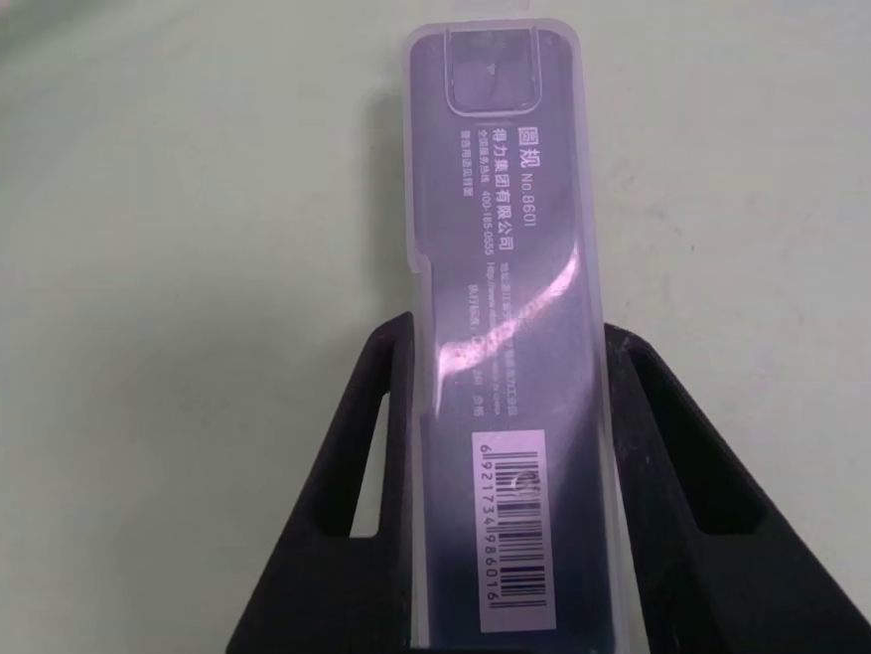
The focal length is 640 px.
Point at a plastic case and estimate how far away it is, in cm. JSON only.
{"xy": [518, 555], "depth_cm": 14.7}
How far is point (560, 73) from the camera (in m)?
0.168
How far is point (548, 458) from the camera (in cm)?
15.1
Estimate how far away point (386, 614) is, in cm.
9.6
